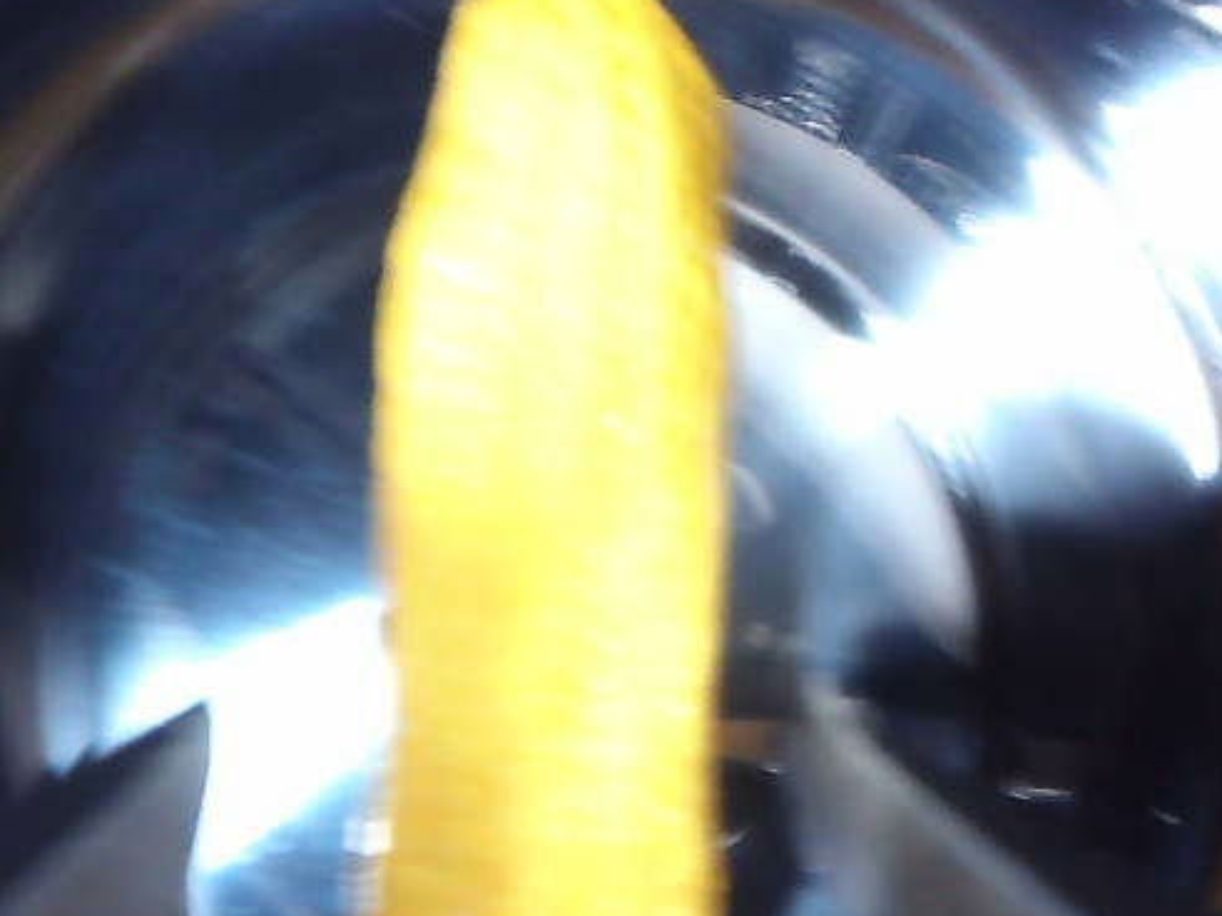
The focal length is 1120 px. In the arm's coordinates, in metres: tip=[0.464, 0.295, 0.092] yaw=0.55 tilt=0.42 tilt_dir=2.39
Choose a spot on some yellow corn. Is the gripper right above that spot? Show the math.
Yellow corn: pixel (553, 536)
Where the gripper would land: (536, 721)
Error right in the image ≈ 0.003 m
Error up in the image ≈ 0.023 m
Image right, in the arm's axes = (cos(yaw), sin(yaw)) = (cos(0.55), sin(0.55)) = (0.853, 0.523)
Image up, in the arm's axes = (-sin(yaw), cos(yaw)) = (-0.523, 0.853)
Move = error right × image right + error up × image up = 0.003 × (0.853, 0.523) + 0.023 × (-0.523, 0.853) = (-0.009, 0.021) m
Goal = tip + move = (0.464, 0.295) + (-0.009, 0.021) = (0.455, 0.316) m
Length of the move = √((-0.009)² + 0.021²) = 0.023 m
Lined up (within 0.02 m)? 0.023 ≥ 0.02, so no
